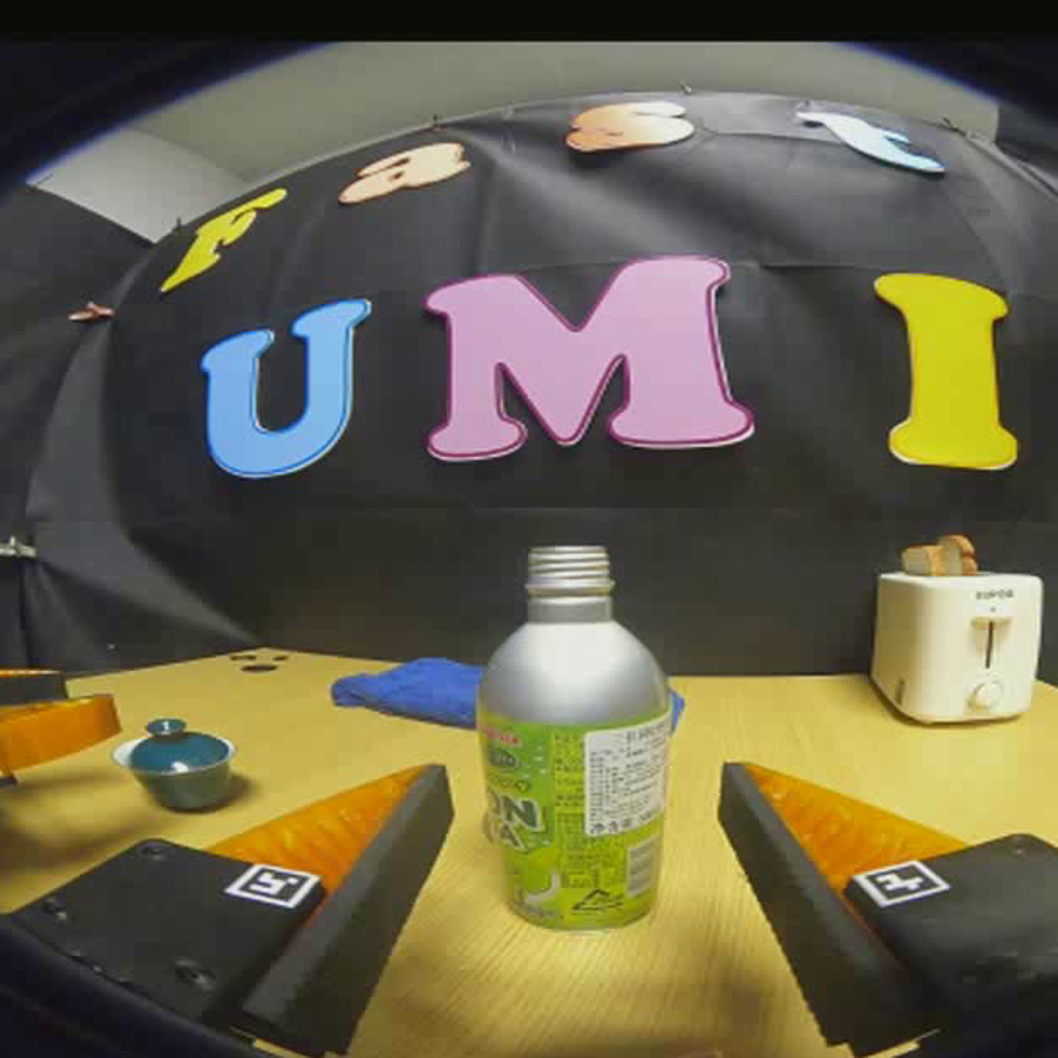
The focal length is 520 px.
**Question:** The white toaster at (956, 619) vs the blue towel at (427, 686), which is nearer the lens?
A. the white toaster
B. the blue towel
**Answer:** A.

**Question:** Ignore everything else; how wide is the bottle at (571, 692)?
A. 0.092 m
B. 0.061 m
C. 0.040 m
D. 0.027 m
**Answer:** B.

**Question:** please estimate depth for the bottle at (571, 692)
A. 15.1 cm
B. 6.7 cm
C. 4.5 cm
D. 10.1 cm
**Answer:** A.

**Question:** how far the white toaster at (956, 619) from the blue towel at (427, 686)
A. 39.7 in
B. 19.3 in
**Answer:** B.

